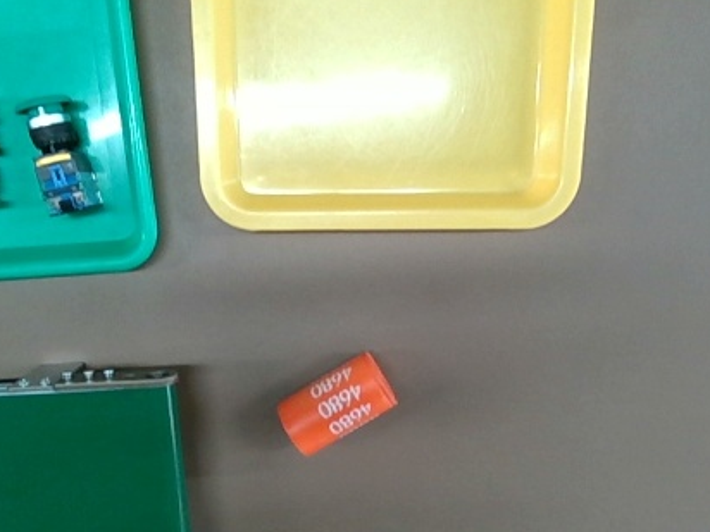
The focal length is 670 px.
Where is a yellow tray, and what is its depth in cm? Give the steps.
Pixel: (393, 71)
Endpoints: (197, 78), (586, 78)
Size in the image = 586 − 197 = 389 px
Physical size ≈ 26.6 cm
Distance from the camera = focal length × physical size / size in the image = 670 × 26.6 / 389 = 45.8 cm
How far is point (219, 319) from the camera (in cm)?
51.0
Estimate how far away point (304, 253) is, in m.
0.498
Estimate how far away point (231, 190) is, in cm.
47.8
